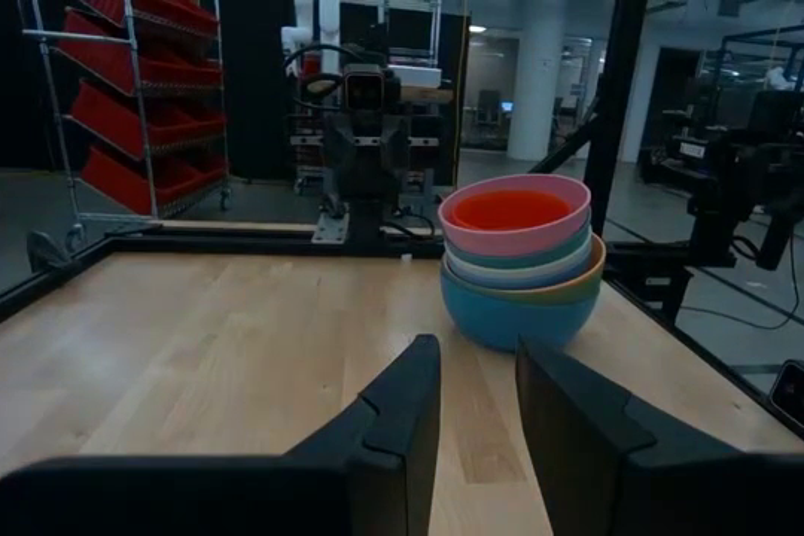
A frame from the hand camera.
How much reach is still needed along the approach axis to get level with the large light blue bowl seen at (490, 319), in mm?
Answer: Roughly 332 millimetres.
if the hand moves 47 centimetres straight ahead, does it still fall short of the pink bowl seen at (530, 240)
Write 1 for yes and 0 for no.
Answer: 0
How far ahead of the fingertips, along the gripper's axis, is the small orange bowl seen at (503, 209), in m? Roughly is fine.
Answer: I'd say 0.43 metres.
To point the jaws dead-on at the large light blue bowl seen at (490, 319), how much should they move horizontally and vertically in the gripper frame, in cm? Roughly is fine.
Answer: Move 4 centimetres to the right and 15 centimetres down.
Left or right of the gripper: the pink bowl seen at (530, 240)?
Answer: Right, I think.
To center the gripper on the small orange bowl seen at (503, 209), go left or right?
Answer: I'm going with right.
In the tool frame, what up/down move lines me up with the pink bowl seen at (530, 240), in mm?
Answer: The up/down offset of the pink bowl seen at (530, 240) from the tool axis, in the gripper's frame, is 63 millimetres down.
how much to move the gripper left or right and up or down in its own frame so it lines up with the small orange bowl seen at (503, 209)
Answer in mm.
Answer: The alignment correction needed for the small orange bowl seen at (503, 209) in gripper coordinates is 60 millimetres to the right and 61 millimetres down.
